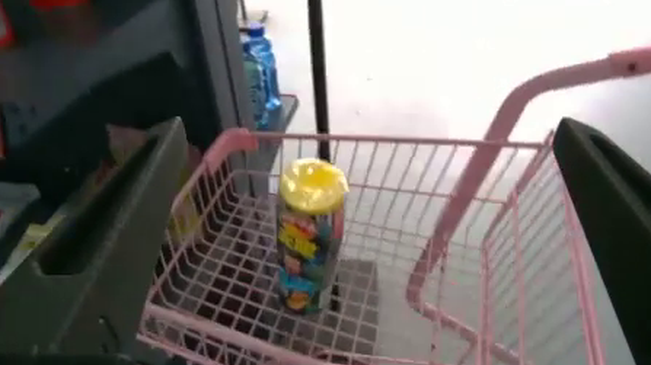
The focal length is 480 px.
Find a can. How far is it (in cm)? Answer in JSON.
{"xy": [313, 182], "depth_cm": 47.8}
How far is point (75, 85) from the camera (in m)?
0.436
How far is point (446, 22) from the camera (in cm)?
276.0
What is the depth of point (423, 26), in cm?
273.3
